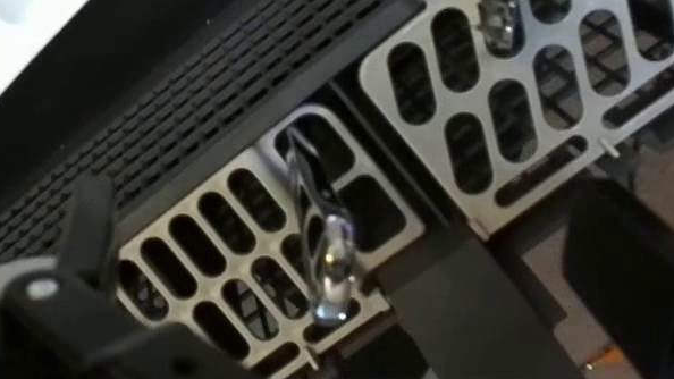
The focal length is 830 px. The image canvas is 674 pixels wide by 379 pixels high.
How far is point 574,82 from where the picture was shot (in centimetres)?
25.9

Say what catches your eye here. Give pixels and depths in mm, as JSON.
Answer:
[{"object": "dark grey dishwasher cutlery basket", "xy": [243, 68], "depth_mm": 308}, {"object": "shiny metal utensil", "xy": [326, 250], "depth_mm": 262}]

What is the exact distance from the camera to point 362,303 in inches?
10.70

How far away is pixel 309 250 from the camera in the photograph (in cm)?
26.6

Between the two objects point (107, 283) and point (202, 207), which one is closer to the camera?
point (107, 283)

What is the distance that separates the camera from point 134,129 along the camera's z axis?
1.099ft

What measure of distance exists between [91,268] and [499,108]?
16.6 centimetres

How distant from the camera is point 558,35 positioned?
0.255m

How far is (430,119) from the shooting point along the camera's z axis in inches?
10.22

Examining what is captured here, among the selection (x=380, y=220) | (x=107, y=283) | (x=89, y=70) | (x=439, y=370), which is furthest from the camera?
(x=89, y=70)

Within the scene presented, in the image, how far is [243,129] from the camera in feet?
0.850

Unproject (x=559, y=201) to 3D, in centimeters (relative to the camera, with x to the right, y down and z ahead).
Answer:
(6.6, 0.3, 26.9)

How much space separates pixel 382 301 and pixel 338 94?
0.219ft

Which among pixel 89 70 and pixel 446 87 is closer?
pixel 446 87

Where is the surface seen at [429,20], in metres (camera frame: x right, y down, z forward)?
(0.027, -0.050, 0.253)

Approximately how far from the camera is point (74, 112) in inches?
14.77

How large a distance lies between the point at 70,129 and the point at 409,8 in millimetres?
194

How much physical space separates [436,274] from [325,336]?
0.041 metres
